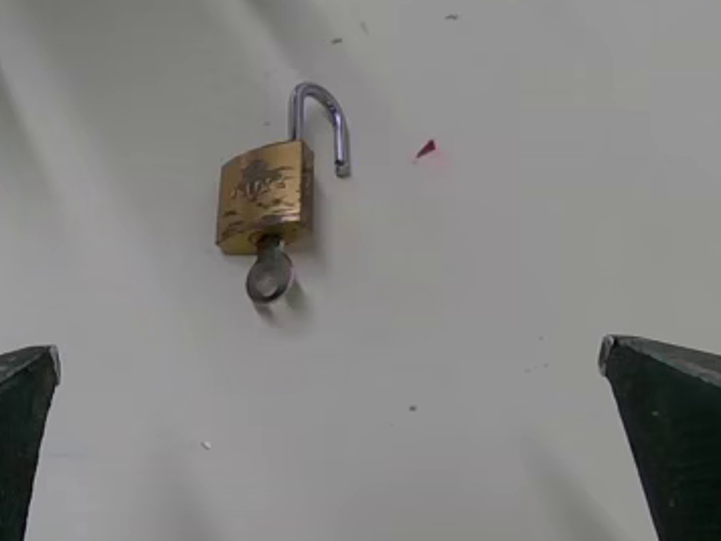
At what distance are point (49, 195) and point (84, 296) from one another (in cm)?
3.3

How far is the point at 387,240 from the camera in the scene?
20.5 cm

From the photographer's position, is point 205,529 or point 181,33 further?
point 181,33

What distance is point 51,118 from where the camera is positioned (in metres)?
0.216

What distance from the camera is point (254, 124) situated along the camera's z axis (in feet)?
0.721

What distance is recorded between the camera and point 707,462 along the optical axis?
0.085 meters

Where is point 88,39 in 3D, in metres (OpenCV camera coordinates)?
(-0.081, -0.069, 0.231)

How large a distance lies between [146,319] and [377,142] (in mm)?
79

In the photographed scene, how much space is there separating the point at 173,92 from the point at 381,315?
8.9 centimetres

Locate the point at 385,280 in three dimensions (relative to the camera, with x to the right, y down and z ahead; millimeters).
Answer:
(6, 3, 199)

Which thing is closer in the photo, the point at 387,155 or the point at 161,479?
the point at 161,479

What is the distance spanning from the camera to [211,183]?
0.209 meters

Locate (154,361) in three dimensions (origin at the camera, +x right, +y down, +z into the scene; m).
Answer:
(-0.048, 0.022, 0.184)

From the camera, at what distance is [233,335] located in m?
0.189

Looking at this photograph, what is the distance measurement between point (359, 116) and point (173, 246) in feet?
0.211

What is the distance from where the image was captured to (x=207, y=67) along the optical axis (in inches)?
9.01

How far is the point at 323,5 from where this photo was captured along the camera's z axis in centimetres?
24.5

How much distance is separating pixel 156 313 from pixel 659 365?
0.126m

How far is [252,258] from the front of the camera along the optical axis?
0.199 metres

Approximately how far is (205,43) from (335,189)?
6.4cm

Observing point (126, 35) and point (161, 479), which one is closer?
point (161, 479)
